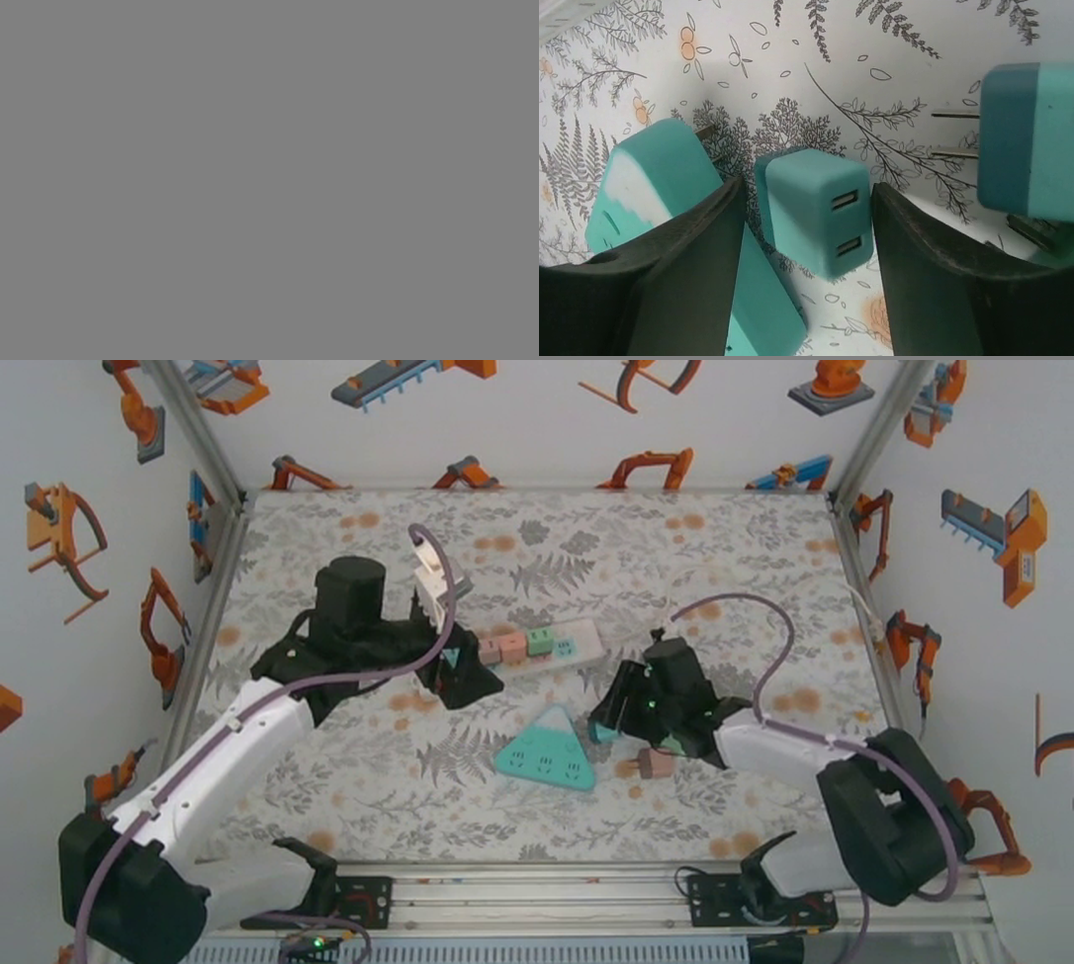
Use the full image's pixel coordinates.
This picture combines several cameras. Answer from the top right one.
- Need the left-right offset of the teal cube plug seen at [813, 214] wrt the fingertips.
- right 0.2cm
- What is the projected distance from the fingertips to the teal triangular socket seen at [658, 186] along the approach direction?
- 0.7cm
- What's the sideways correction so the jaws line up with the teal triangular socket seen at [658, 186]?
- left 6.3cm
